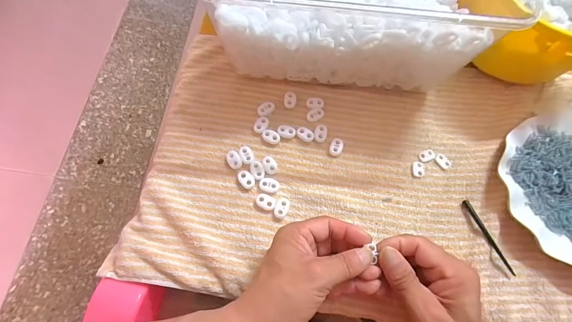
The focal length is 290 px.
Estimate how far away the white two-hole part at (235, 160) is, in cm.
33.1
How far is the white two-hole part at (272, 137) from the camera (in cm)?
34.3
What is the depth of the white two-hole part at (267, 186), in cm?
32.2
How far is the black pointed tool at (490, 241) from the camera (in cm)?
31.5
